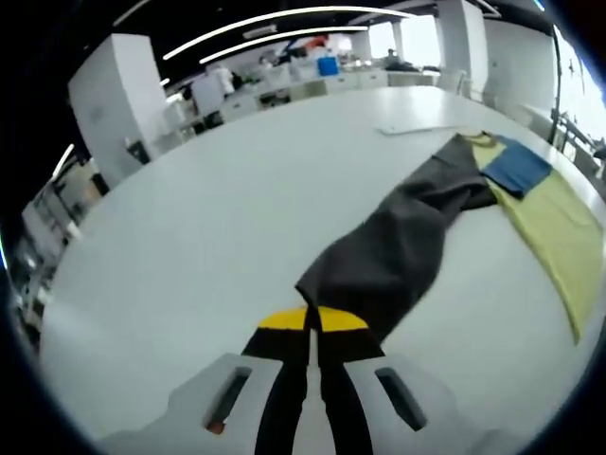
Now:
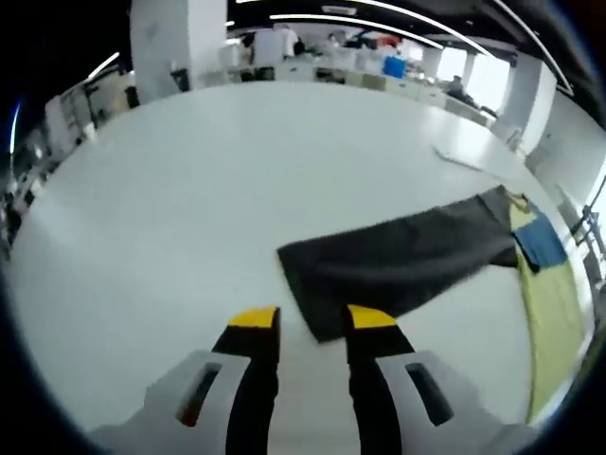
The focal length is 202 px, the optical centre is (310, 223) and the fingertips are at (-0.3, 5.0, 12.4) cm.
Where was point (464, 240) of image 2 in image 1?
[433, 200]
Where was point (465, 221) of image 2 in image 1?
[427, 183]
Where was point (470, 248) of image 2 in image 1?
[441, 205]
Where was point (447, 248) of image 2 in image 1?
[420, 215]
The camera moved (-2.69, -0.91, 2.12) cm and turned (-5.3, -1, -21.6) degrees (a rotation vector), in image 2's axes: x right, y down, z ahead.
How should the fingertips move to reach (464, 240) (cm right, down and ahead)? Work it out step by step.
Match in image 1: (433, 200)
Lens distortion: too large to triangulate
Depth by eye ≈ 18.0 cm
Right of the camera ≈ 17.6 cm
Down from the camera ≈ 1.9 cm
From the fingertips = (right, down, depth) - fingertips = (17.6, 1.9, 18.0) - (-0.3, 5.0, 12.4) = (17.9, -3.1, 5.6) cm
Between the fingers? no
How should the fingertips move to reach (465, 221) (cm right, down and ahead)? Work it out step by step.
Match in image 1: (427, 183)
Lens distortion: too large to triangulate
Depth by eye ≈ 20.2 cm
Right of the camera ≈ 19.8 cm
Down from the camera ≈ -0.3 cm
From the fingertips = (right, down, depth) - fingertips = (19.8, -0.3, 20.2) - (-0.3, 5.0, 12.4) = (20.1, -5.3, 7.8) cm
Between the fingers? no
